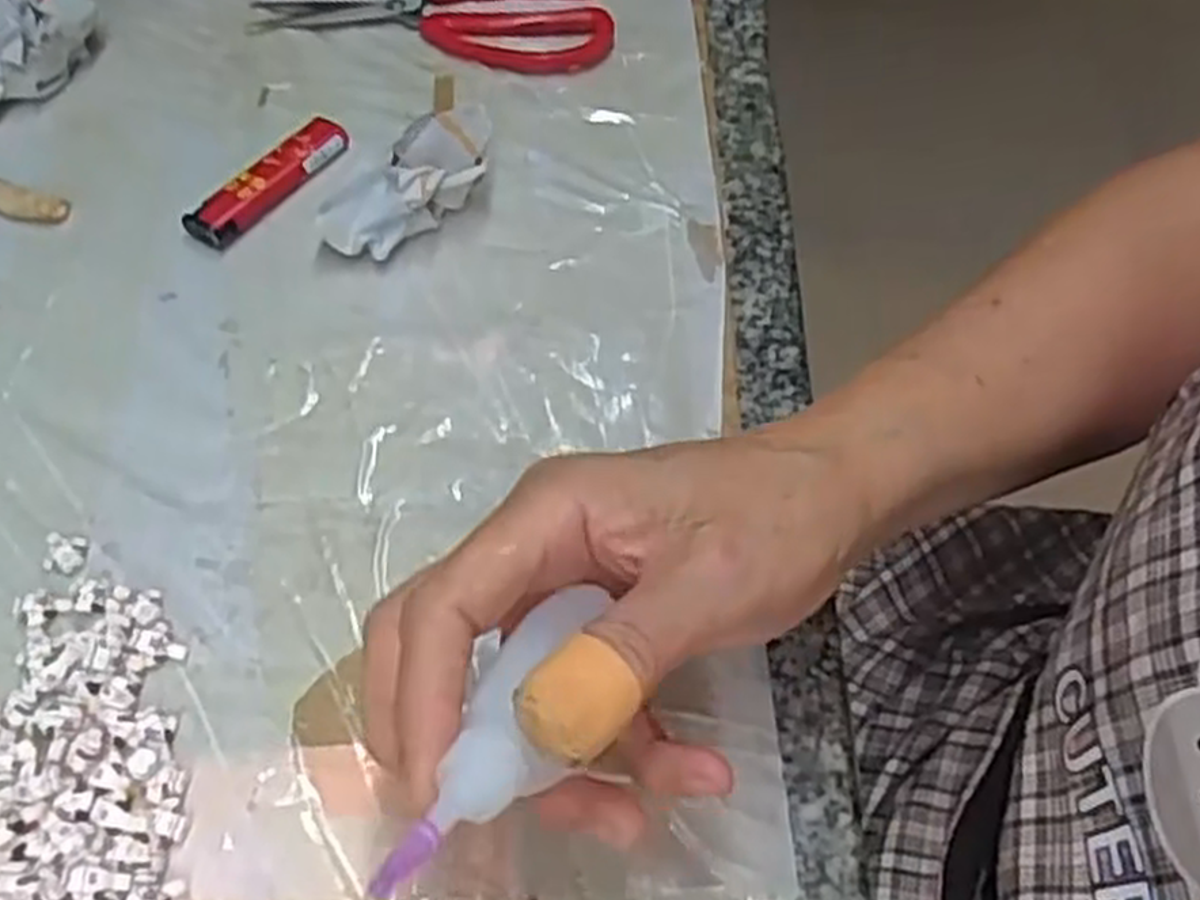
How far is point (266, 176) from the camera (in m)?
0.421
